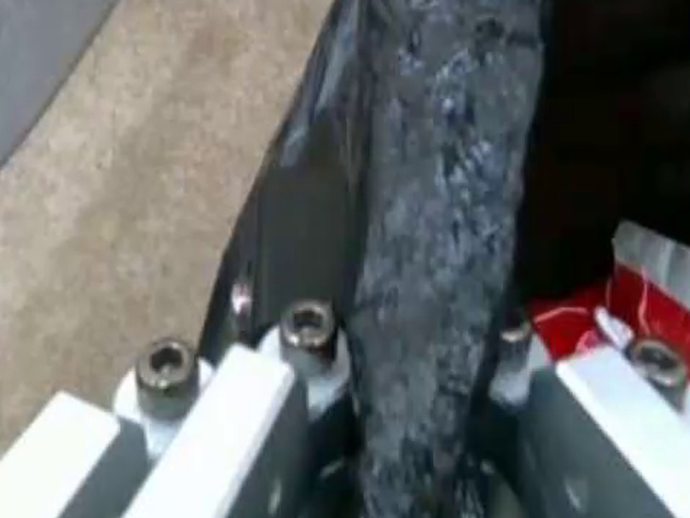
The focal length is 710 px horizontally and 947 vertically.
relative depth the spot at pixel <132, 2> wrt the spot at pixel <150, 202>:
3.9 in
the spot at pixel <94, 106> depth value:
22.7 in
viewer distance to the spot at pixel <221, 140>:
22.6 in
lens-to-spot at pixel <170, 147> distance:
22.3 in
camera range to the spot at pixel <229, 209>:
21.4 in
